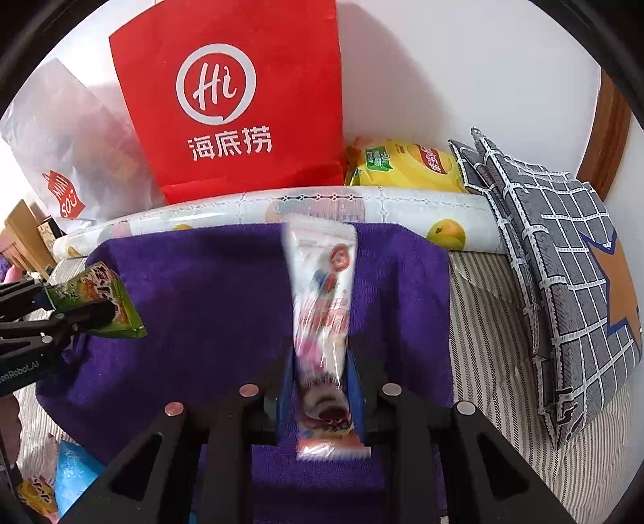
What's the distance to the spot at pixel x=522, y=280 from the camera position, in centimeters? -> 15.7 cm.
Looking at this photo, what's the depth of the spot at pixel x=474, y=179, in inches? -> 9.1 in.
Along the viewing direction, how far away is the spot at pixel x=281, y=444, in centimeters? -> 12.5 cm.
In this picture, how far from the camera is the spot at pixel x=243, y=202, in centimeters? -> 20.9 cm.
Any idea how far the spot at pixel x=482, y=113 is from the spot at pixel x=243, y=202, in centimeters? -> 33.5 cm.
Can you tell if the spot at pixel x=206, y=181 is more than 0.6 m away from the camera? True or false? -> False.
